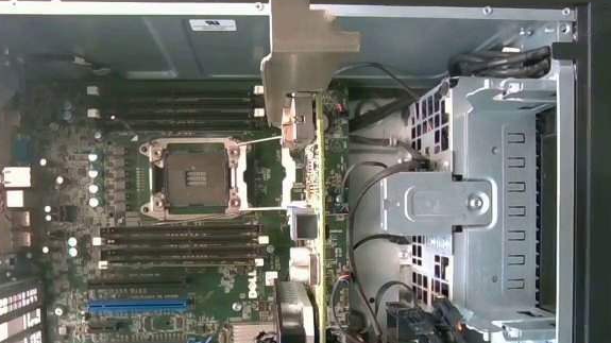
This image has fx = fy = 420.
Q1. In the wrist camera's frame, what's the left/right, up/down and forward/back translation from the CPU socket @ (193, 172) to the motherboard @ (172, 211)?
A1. Left: 2.0 cm, down: 3.6 cm and forward: 0.0 cm.

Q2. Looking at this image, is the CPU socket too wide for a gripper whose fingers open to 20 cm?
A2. No.

